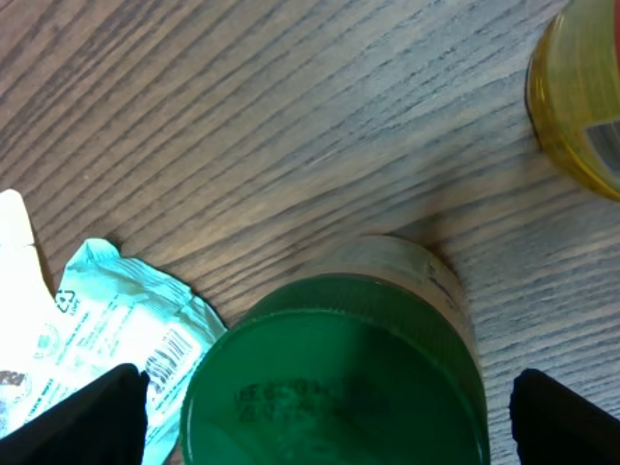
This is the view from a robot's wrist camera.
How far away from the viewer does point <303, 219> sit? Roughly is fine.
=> 17 cm.
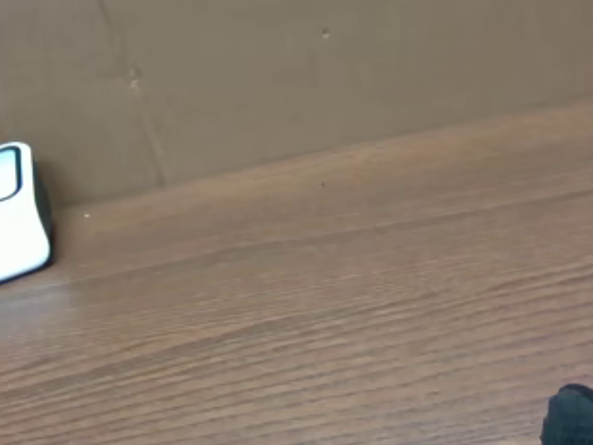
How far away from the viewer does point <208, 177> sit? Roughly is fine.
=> 64 cm.
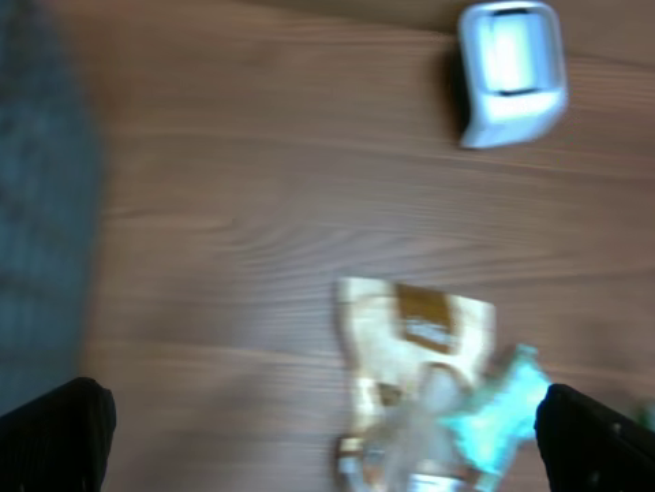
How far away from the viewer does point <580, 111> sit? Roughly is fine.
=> 53 cm.
